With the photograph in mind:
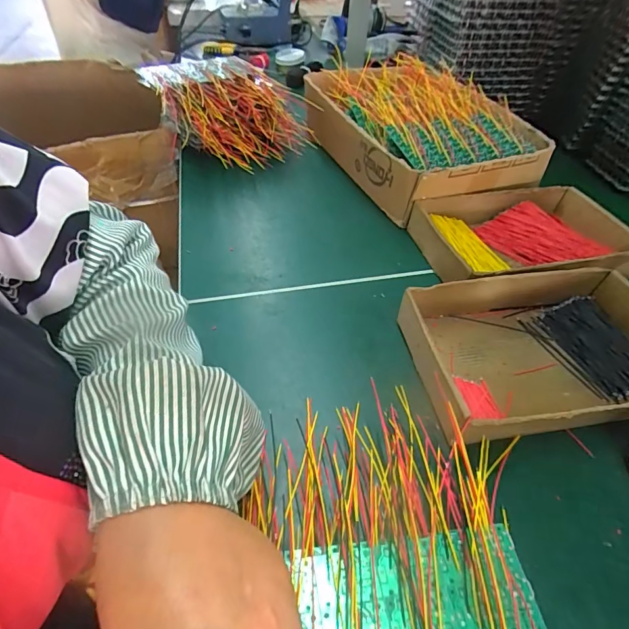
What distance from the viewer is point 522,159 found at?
1.689ft

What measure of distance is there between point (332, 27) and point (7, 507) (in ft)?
3.976

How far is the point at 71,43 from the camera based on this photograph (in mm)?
1269

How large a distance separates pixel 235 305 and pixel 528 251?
35.0cm

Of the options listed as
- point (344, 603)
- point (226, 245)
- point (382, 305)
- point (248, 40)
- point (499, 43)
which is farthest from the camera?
point (248, 40)

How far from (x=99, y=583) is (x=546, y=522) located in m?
0.285

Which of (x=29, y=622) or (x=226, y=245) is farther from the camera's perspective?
(x=226, y=245)

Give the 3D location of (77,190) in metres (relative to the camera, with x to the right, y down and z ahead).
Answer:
(-0.140, -0.074, 0.245)

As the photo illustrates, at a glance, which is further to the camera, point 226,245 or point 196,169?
point 196,169

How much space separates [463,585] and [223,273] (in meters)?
0.366

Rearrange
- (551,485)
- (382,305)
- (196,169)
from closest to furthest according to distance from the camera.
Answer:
(551,485) → (382,305) → (196,169)

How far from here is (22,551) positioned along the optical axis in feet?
0.540

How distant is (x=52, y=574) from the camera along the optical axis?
18.1 cm

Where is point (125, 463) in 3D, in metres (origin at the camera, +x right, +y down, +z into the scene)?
(-0.084, 0.066, 0.183)

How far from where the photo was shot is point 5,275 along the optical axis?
0.214 m

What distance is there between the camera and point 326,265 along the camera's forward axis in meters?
0.485

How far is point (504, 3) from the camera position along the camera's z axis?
0.660 m

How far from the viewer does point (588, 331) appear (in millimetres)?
403

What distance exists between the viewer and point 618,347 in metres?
0.382

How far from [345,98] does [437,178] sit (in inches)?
10.30

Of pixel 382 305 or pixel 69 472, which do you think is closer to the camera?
pixel 69 472

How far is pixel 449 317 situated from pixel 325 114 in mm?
399

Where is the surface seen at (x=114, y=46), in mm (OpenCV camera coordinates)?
(-610, -813, 1263)
